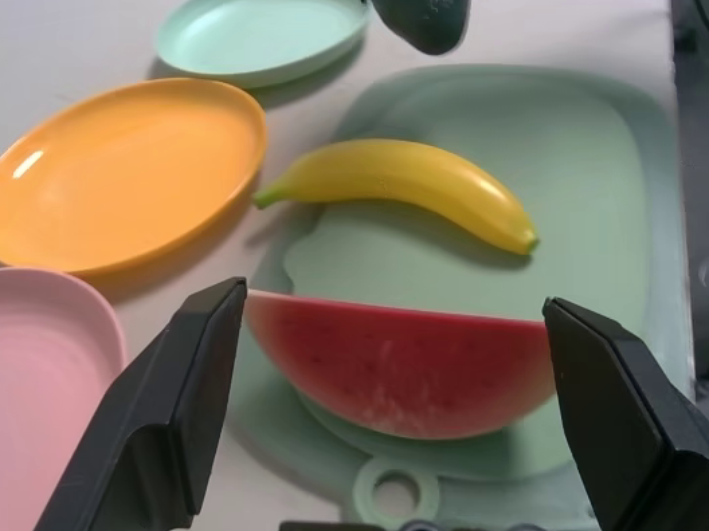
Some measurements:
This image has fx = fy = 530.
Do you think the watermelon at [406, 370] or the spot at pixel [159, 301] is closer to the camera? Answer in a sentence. Measured from the camera, the closer of the watermelon at [406, 370] and the spot at pixel [159, 301] is the watermelon at [406, 370].
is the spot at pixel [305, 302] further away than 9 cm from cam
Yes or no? Yes.
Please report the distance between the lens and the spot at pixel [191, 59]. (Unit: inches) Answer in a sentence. Relative to the camera, the spot at pixel [191, 59] sits at a depth of 19.2 in.
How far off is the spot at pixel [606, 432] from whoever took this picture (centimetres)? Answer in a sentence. Looking through the camera, the spot at pixel [606, 432] is about 9.5 cm away.
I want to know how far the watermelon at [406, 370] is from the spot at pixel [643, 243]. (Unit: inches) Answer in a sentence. A straight line from the watermelon at [406, 370] to the spot at pixel [643, 243] would be 6.4 in long.
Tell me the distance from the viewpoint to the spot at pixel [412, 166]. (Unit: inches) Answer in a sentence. From the lens, the spot at pixel [412, 166] is about 11.9 in away.
